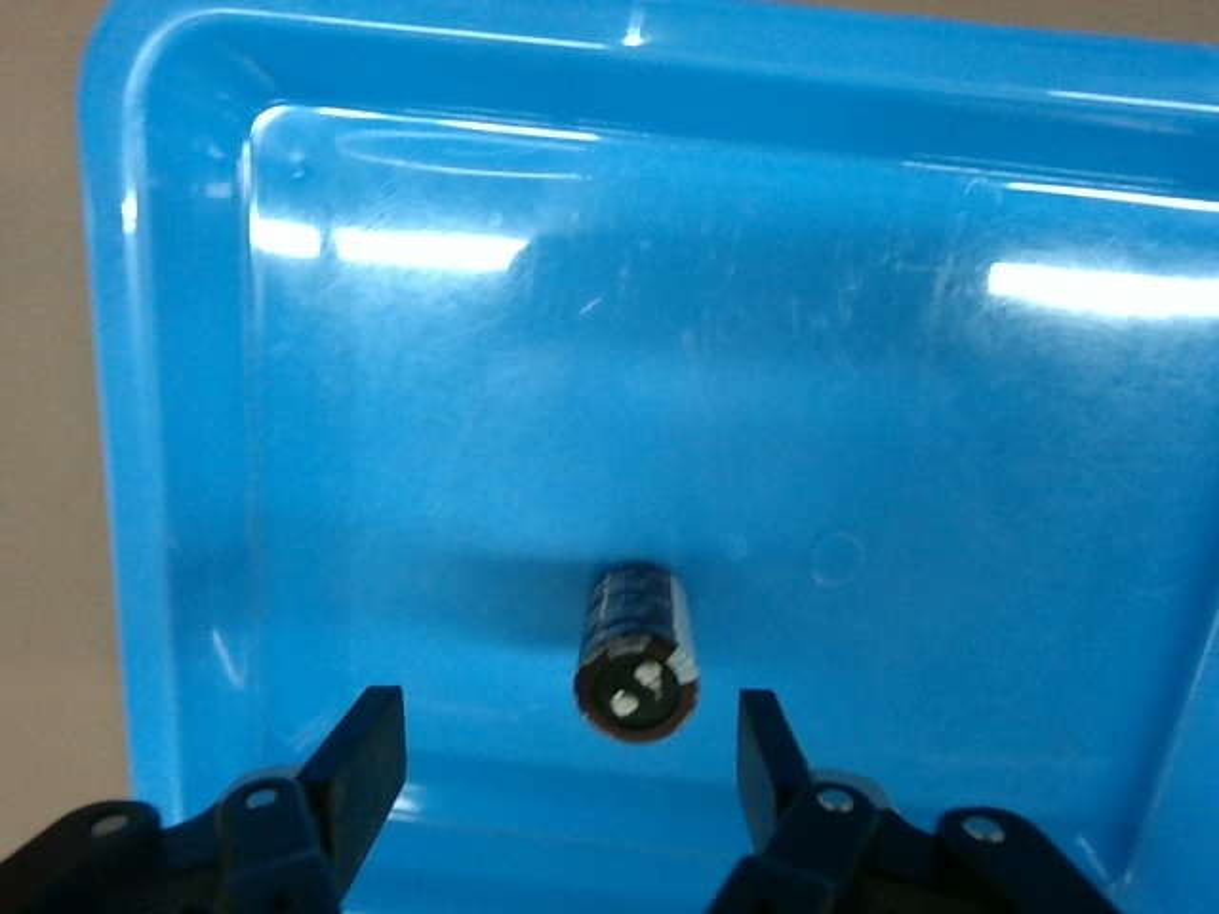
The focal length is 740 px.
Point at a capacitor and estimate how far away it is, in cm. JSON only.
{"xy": [633, 650], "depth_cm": 17.4}
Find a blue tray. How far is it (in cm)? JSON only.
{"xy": [174, 381], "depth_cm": 18.6}
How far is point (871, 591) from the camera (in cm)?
21.7
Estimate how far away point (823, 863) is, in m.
0.093
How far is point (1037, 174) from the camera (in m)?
0.187
